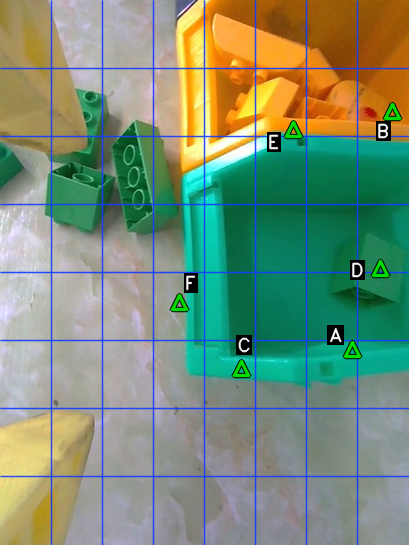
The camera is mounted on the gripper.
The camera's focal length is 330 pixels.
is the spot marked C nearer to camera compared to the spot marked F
Yes.
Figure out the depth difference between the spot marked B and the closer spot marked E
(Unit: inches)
Approx. 2.8in.
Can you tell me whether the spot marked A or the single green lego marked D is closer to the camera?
The spot marked A.
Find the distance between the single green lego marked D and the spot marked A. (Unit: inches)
Approx. 3.0in.
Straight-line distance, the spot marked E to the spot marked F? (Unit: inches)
Approx. 4.9in.
